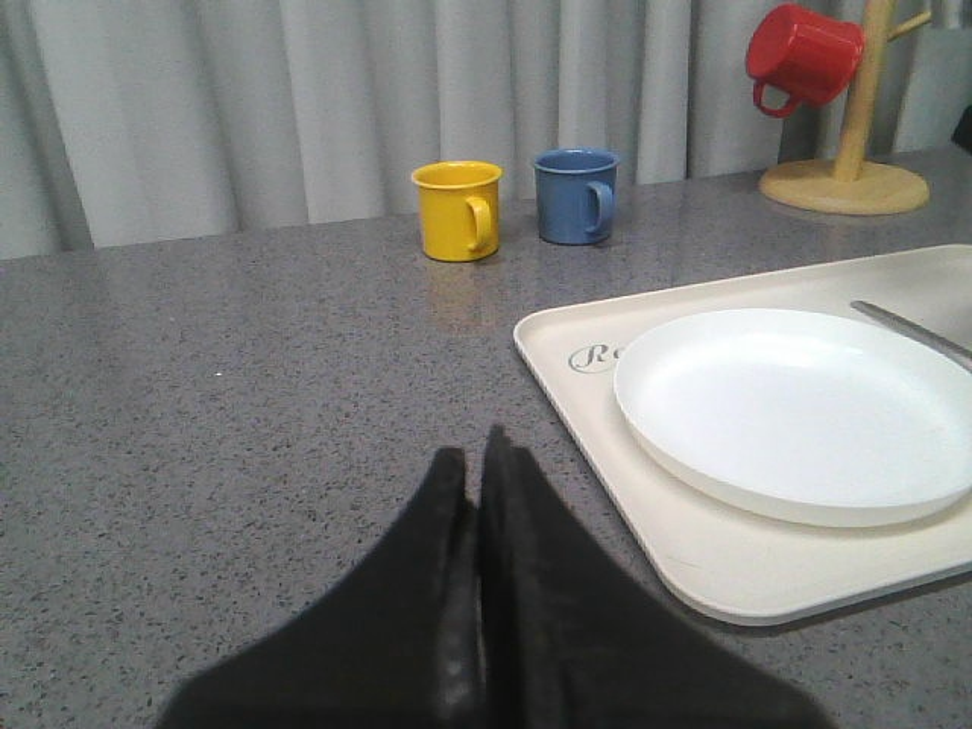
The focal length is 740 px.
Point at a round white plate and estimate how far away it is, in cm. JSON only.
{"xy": [798, 416], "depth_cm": 40.2}
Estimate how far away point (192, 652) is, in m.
0.288
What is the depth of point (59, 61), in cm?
62.9
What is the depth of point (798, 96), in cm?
67.4
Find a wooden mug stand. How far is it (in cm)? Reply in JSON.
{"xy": [852, 186], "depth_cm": 72.6}
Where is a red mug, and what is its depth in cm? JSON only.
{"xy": [805, 52], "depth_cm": 63.8}
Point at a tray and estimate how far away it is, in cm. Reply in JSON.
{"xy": [737, 565], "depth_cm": 31.2}
